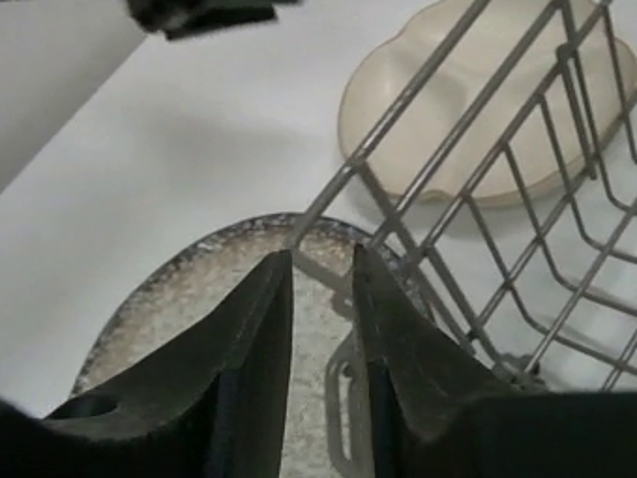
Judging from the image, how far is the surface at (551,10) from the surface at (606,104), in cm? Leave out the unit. 22.8
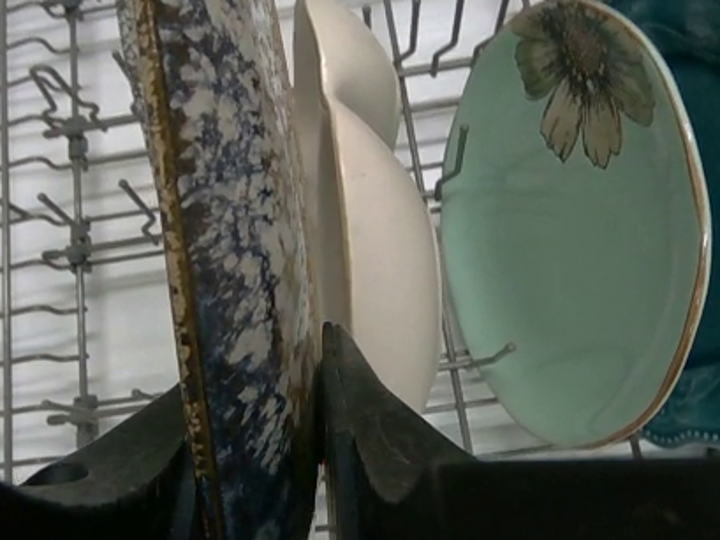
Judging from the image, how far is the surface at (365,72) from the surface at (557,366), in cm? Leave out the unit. 16.2
